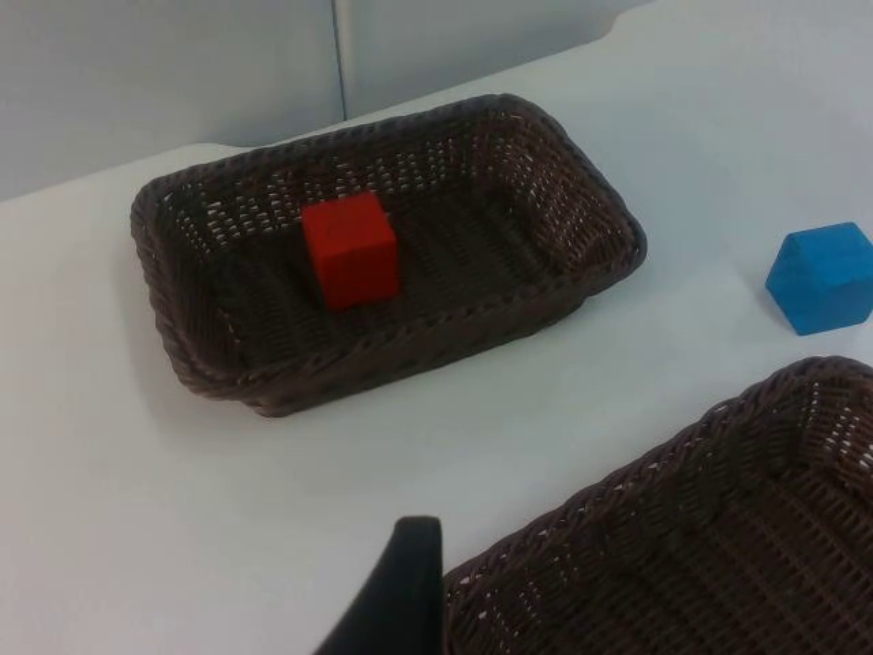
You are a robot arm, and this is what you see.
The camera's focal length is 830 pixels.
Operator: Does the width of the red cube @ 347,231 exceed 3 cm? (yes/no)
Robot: Yes
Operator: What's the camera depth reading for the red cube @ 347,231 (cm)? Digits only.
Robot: 51.6
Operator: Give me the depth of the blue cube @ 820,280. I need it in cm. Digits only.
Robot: 52.4
